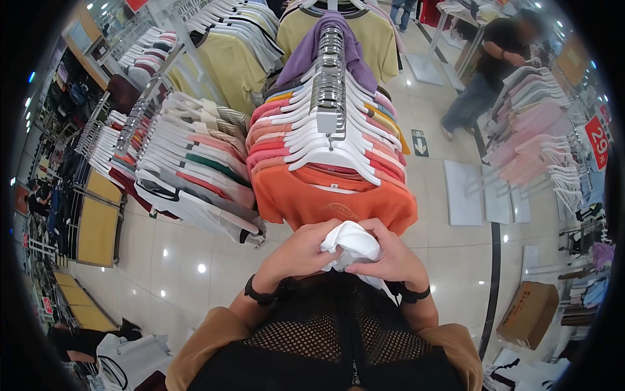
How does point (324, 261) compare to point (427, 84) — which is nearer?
point (324, 261)

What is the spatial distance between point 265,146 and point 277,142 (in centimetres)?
3.4

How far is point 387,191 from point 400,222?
14.8cm

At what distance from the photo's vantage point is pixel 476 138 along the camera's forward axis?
4.999 feet

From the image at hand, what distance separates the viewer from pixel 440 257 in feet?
4.326

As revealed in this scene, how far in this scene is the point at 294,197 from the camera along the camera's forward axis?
1.747 feet

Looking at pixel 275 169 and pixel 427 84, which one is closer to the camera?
pixel 275 169

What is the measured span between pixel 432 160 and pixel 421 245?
2.439 feet

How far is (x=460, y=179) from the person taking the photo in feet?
4.712

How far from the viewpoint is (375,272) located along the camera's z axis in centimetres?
29.6

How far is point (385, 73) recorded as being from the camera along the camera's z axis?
1.975 ft

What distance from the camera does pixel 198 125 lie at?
0.458 metres

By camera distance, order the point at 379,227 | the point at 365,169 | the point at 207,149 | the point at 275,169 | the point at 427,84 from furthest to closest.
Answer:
1. the point at 427,84
2. the point at 207,149
3. the point at 275,169
4. the point at 365,169
5. the point at 379,227

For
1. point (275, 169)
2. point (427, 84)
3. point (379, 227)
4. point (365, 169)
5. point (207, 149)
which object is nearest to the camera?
point (379, 227)

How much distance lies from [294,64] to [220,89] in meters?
0.372

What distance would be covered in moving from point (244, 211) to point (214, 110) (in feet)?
1.042

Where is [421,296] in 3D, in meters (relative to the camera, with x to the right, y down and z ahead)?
(0.209, 0.206, 0.318)

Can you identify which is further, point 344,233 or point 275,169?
point 275,169

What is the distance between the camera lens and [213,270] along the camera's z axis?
1300 mm

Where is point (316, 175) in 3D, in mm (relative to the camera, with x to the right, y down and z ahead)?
(2, -36, 438)

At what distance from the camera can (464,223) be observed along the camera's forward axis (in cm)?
134.7

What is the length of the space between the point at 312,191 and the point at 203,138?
0.337 meters

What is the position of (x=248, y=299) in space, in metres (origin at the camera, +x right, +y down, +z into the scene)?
(-0.127, 0.201, 0.323)
